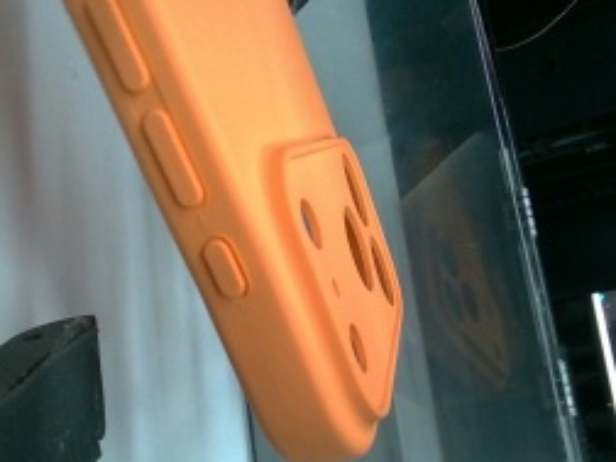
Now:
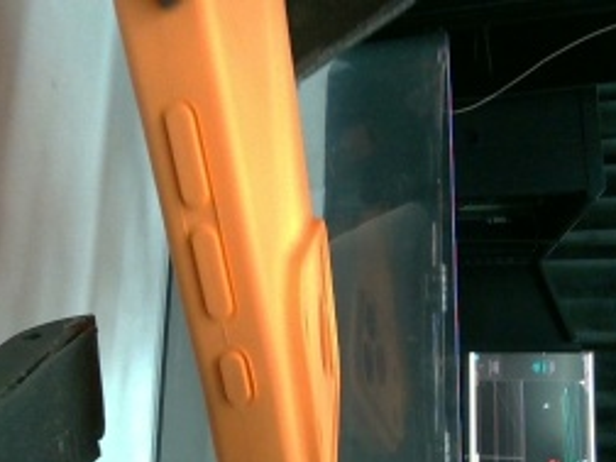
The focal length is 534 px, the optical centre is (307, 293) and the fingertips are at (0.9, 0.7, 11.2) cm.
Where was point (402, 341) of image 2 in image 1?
[490, 274]
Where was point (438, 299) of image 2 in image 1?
[524, 225]
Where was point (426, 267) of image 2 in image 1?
[505, 195]
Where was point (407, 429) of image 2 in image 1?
[513, 363]
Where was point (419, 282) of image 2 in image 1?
[499, 212]
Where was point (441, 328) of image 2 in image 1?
[533, 254]
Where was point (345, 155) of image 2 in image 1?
[401, 98]
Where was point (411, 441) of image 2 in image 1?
[520, 375]
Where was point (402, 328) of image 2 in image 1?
[487, 261]
